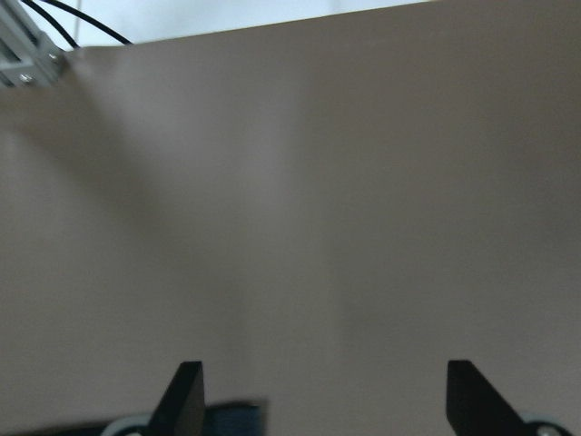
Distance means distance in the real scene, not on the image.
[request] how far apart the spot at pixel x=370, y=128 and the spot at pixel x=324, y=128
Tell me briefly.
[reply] Approximately 32 millimeters.
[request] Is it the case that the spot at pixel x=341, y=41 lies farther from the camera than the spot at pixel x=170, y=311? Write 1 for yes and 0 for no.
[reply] 1
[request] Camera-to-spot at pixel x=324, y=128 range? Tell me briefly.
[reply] Looks like 290 millimeters.
